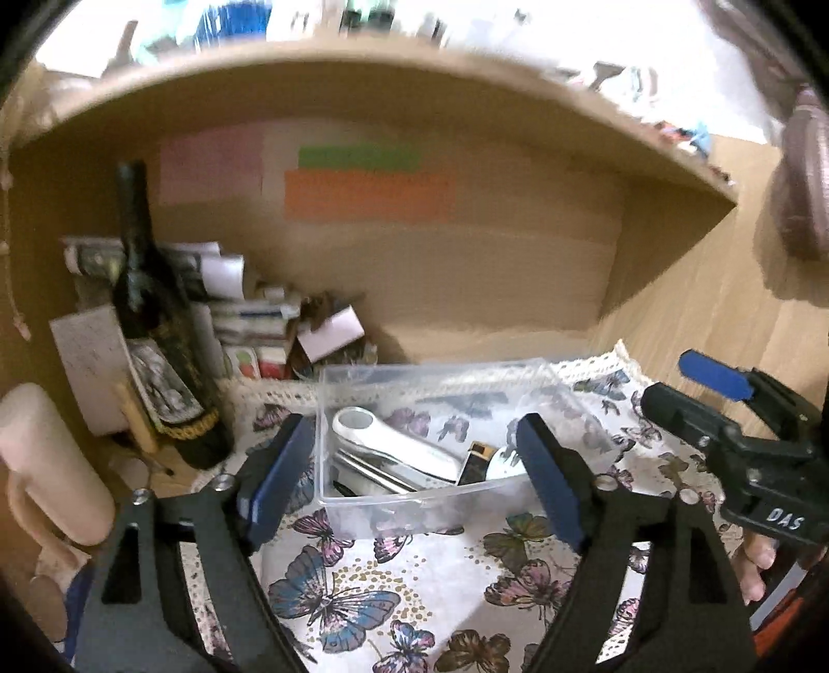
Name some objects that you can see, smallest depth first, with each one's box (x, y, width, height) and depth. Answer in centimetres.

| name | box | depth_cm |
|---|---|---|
| dark wine bottle | [113, 161, 119, 308] | 18.2 |
| pink paper | [159, 123, 105, 83] | 28.9 |
| white plastic handle tool | [332, 406, 129, 76] | 29.7 |
| green paper | [298, 143, 122, 29] | 33.3 |
| orange paper | [285, 169, 170, 54] | 34.1 |
| pink paper | [297, 306, 68, 57] | 35.6 |
| clear plastic box | [315, 359, 304, 180] | 38.8 |

